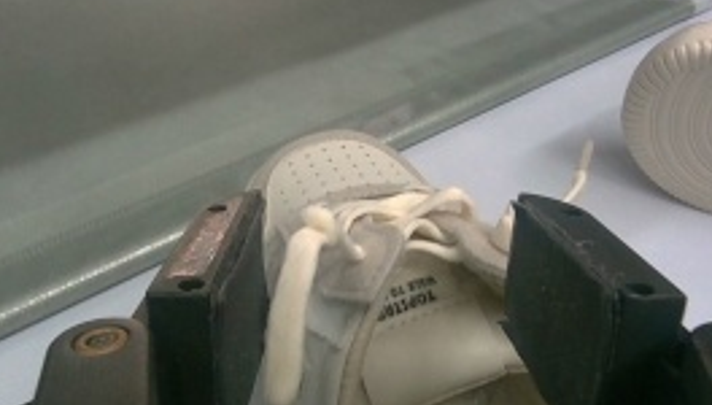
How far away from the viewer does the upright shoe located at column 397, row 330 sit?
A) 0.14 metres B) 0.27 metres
A)
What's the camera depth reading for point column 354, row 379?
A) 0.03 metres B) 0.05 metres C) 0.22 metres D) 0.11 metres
D)
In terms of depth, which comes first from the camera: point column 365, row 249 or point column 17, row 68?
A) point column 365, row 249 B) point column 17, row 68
A)
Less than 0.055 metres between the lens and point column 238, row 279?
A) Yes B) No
B)
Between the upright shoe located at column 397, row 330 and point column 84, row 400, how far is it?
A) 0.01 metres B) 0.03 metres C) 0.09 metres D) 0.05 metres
C)
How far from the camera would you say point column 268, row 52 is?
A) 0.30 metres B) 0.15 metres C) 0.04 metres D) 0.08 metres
A)
